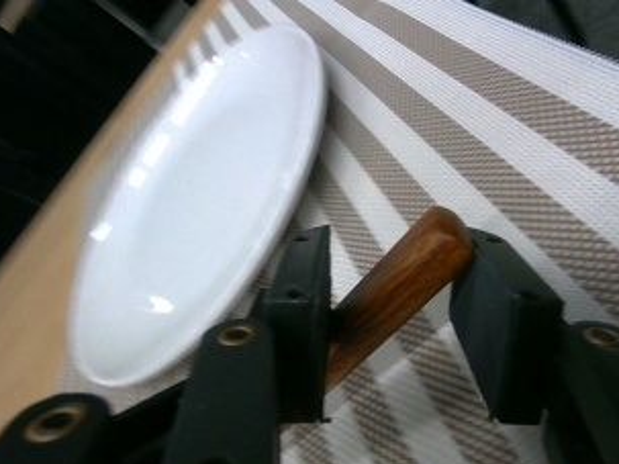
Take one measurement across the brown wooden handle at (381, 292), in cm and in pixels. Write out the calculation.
True size ≈ 1.2 cm
Edge pixels: (366, 276), (407, 318)
Size in pixels = √((407 - 366)² + (318 - 276)²) = 59 px
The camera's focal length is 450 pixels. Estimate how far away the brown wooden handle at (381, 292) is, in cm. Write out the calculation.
Depth = focal length · true size / size in pixels = 450 · 1.2 / 59 = 9.2 cm
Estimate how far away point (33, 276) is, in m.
0.429
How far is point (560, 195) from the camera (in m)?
0.115
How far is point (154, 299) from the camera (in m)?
0.229
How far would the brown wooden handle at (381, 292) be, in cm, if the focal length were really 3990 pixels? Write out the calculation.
Depth = focal length · true size / size in pixels = 3990 · 1.2 / 59 = 81.2 cm
